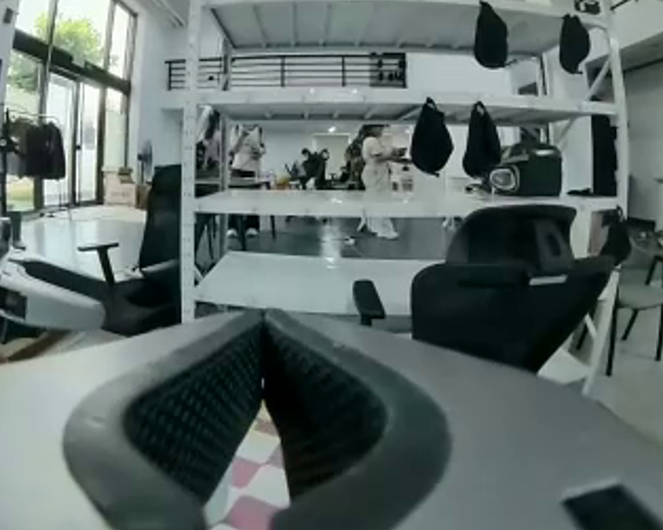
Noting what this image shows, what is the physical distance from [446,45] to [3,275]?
1.984m

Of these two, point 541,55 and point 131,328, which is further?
point 541,55

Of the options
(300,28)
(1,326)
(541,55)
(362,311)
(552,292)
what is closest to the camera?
(1,326)

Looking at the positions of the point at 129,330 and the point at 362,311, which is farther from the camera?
the point at 129,330

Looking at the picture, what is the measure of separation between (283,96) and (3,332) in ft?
3.502

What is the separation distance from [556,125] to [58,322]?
7.177ft

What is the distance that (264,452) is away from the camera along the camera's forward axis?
581 millimetres

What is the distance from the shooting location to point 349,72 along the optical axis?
5710mm

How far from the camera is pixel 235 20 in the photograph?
105.7 cm

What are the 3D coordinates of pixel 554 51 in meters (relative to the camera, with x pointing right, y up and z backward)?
(1.376, 1.098, -1.442)

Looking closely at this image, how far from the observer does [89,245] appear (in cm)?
139.8

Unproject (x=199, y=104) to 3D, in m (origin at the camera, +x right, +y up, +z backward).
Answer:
(-0.484, 0.577, -1.000)

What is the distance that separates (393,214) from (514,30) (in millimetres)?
1096

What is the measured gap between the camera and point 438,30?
4.090ft

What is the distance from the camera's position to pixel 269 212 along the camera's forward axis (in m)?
1.133

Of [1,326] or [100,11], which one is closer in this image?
[1,326]

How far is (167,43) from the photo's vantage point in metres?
5.094

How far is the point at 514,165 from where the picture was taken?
1.344 metres

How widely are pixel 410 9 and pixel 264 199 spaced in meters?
1.000

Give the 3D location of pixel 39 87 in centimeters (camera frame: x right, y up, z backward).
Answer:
(-410.1, 221.0, -280.3)

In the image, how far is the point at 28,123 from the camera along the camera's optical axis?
2504mm

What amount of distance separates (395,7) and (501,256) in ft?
3.369

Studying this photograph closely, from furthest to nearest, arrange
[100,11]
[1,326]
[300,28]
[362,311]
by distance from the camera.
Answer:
1. [100,11]
2. [300,28]
3. [362,311]
4. [1,326]
